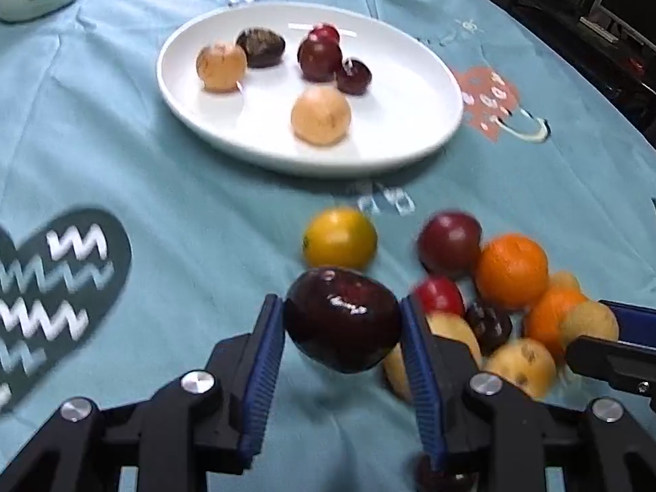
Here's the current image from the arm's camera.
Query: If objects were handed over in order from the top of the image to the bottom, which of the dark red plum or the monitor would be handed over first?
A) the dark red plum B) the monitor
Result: B) the monitor
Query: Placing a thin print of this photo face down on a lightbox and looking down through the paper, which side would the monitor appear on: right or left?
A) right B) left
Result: B) left
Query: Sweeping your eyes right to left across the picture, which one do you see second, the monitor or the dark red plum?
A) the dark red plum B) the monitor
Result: A) the dark red plum
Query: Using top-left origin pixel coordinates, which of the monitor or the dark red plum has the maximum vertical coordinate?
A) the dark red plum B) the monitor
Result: A) the dark red plum
